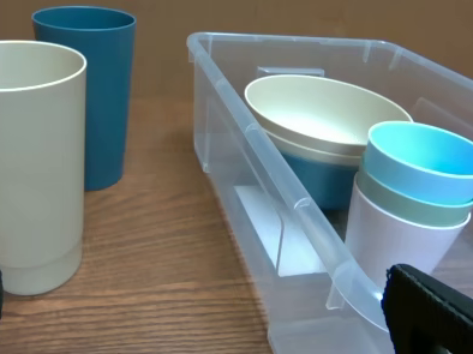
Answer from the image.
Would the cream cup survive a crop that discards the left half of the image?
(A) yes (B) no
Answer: (B)
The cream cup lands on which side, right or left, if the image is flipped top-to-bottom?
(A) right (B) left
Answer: (B)
